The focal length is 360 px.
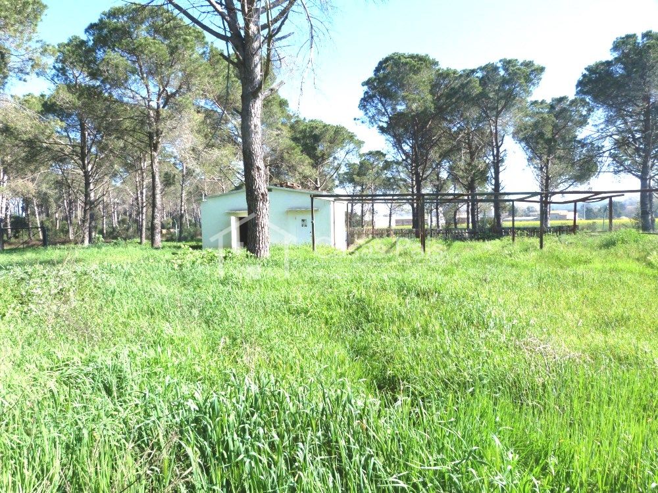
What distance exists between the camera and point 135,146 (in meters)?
20.3

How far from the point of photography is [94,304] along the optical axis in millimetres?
4035

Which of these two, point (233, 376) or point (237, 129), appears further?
point (237, 129)

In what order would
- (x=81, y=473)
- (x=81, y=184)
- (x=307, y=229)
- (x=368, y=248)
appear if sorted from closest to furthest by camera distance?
(x=81, y=473), (x=368, y=248), (x=307, y=229), (x=81, y=184)

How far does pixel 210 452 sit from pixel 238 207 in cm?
2010

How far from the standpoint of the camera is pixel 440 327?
3264 millimetres

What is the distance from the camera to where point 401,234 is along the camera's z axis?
80.7ft

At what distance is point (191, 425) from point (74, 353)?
5.21ft

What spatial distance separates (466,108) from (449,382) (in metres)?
28.0

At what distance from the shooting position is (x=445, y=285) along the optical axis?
468 centimetres

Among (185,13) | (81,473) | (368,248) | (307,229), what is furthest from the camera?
(307,229)

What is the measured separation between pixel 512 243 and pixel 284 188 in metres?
11.1

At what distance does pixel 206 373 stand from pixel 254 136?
6.95m

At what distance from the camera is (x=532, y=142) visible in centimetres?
3044

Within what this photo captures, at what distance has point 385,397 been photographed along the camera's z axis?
7.52 feet

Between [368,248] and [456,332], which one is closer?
[456,332]

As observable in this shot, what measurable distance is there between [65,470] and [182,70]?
19.6m

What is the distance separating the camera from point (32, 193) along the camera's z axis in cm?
2697

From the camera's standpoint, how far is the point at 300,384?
208 centimetres

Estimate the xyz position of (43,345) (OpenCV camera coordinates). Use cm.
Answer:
(-226, 78, 286)

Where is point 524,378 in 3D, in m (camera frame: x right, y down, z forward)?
(1.22, 0.83, 2.27)

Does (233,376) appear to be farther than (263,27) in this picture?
No

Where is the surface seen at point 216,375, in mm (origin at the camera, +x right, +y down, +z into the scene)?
(-704, 806, 2262)
